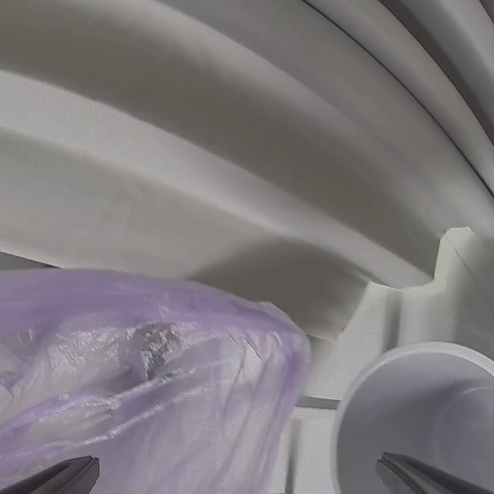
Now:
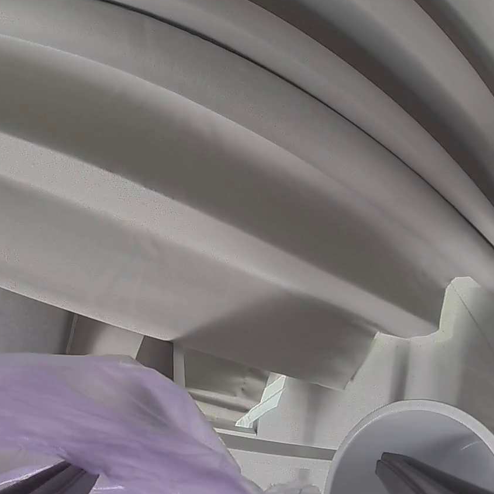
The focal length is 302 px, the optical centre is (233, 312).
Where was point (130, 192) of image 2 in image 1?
[115, 122]
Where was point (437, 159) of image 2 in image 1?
[449, 97]
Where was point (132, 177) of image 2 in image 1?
[119, 103]
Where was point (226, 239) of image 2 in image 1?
[220, 177]
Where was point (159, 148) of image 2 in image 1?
[148, 73]
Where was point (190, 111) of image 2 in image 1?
[183, 36]
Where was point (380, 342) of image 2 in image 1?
[372, 293]
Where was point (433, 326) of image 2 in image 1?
[428, 276]
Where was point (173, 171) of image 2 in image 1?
[165, 98]
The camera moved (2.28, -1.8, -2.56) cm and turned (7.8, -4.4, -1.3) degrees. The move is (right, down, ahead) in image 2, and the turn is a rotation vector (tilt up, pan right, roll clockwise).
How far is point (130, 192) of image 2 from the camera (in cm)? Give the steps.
Match in image 1: (115, 122)
Lens distortion: too large to triangulate
Estimated depth ≈ 30.9 cm
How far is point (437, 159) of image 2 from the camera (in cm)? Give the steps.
Match in image 1: (449, 97)
Lens distortion: too large to triangulate
Estimated depth ≈ 24.4 cm
